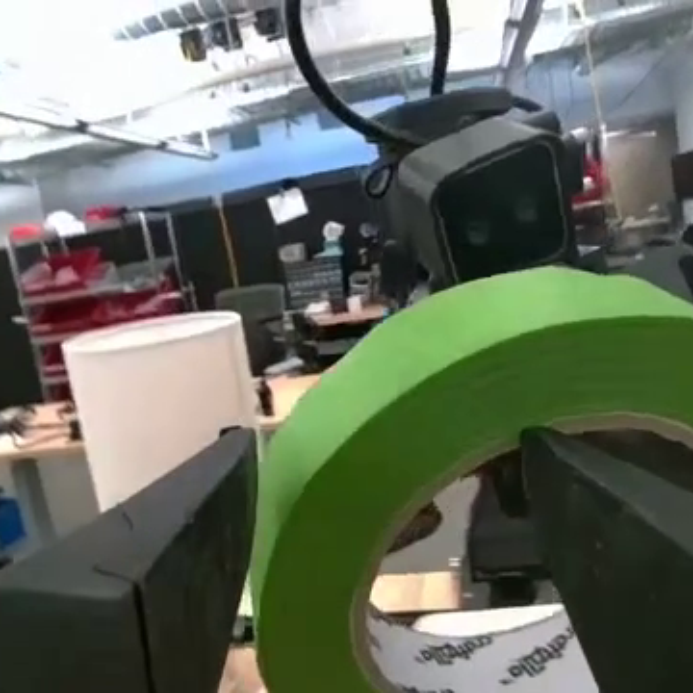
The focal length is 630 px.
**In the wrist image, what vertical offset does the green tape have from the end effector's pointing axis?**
Up by 2.6 cm

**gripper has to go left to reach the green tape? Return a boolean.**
False

